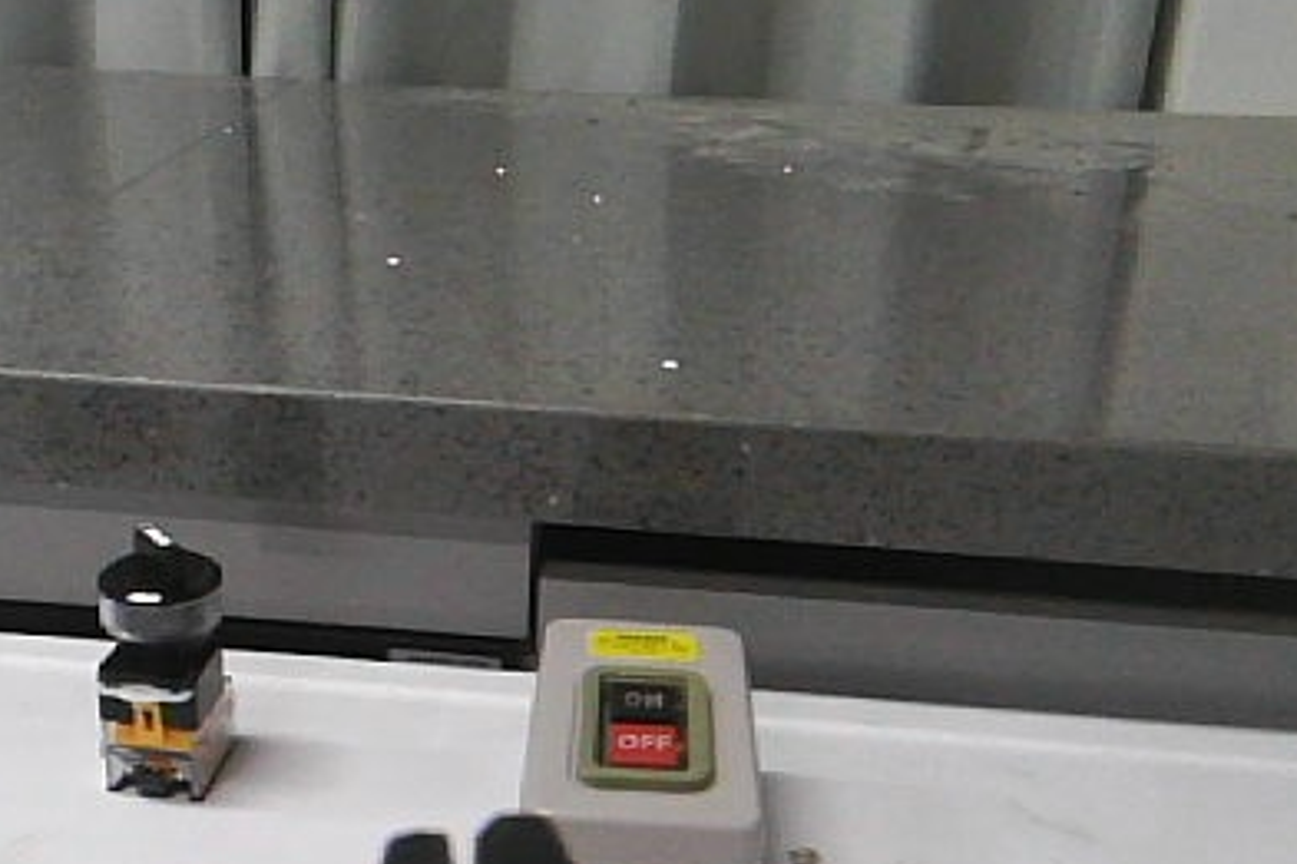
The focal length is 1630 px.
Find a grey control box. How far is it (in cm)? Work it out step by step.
Location: (640, 749)
Opposite edges: (521, 804), (759, 804)
Size in pixels = 759 - 521 = 238 px
True size ≈ 5.6 cm
Depth = focal length × true size / size in pixels = 1630 × 5.6 / 238 = 38.4 cm
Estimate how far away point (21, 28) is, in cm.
112.2
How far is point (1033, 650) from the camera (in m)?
0.516
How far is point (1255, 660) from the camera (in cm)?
50.6
